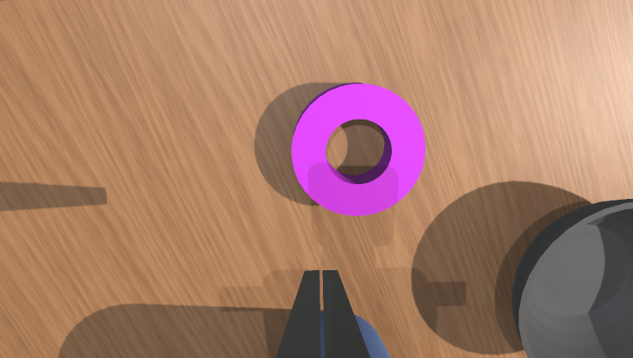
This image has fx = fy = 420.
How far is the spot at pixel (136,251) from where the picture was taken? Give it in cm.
23.3 centimetres
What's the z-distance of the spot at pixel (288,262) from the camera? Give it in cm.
23.7 centimetres
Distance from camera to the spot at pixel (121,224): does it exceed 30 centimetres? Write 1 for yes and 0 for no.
0
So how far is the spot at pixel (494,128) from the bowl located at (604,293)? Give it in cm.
11.9 centimetres
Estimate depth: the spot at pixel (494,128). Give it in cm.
22.2 centimetres
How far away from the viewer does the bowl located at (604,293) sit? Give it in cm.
24.4 centimetres
